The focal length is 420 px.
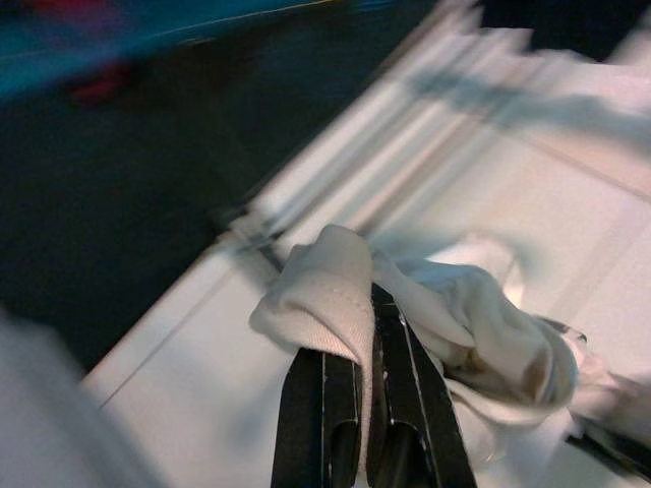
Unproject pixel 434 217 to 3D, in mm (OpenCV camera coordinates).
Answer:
(224, -58, 871)

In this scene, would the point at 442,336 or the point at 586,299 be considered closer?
the point at 442,336

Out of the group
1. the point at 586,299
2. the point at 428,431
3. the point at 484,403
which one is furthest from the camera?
the point at 586,299

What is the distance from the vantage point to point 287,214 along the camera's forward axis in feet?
3.000

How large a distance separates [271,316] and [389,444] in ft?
0.100

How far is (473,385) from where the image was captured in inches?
5.24

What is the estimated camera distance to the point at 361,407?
0.072 meters

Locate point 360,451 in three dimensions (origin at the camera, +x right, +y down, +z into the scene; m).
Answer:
(0.005, 0.035, 0.070)

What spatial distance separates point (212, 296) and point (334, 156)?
0.417 metres

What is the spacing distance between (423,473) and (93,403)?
95.3cm

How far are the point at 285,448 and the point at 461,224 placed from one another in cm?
84.0

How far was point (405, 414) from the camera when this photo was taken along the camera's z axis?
69 millimetres

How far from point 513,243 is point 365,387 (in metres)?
0.829

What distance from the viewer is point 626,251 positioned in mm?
782

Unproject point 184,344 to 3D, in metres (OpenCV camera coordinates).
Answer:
(-0.296, 0.205, 0.851)

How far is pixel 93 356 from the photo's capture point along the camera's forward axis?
33.96 inches

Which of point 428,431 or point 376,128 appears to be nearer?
point 428,431

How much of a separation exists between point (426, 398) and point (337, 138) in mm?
951

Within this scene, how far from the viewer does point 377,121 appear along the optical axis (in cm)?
99.4

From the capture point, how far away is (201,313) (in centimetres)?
86.7

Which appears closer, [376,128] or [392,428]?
[392,428]

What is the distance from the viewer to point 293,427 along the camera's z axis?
66 mm

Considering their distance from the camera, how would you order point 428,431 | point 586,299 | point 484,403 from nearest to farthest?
point 428,431 < point 484,403 < point 586,299
